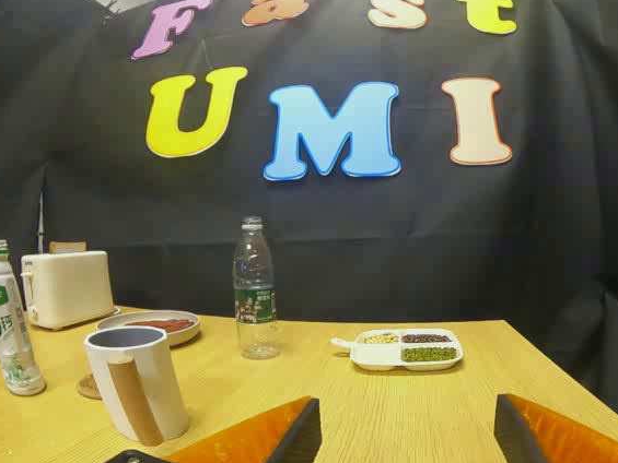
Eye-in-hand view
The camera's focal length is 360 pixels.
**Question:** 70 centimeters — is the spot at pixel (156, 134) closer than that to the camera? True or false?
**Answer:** false

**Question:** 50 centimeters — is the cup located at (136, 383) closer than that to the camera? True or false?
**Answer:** true

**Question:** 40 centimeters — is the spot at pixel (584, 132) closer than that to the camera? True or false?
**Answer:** false

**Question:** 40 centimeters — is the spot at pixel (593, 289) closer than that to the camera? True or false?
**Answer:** false

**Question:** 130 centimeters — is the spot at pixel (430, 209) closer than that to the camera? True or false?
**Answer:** true

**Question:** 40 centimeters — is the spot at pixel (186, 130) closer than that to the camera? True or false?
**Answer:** false

